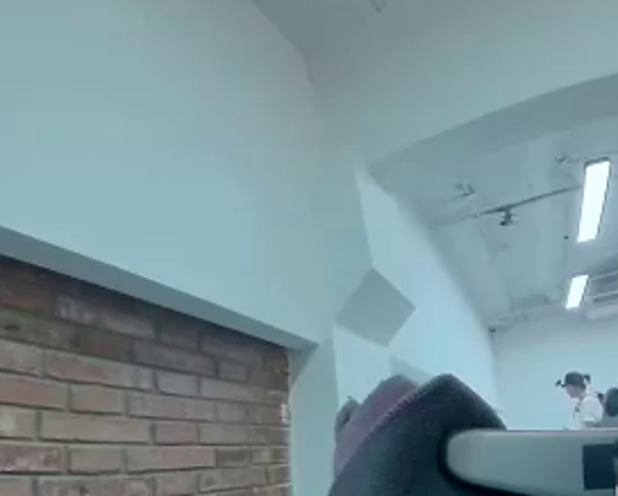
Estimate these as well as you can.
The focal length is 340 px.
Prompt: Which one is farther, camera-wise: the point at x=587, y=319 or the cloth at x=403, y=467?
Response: The point at x=587, y=319.

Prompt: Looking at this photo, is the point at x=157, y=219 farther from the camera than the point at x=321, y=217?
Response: No.

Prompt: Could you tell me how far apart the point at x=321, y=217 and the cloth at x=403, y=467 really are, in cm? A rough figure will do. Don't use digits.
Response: One hundred eighteen centimetres.

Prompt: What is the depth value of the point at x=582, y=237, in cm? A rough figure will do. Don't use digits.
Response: Three hundred eight centimetres.

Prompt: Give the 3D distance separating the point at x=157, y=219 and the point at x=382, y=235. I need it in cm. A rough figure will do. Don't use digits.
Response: Seventy-nine centimetres.

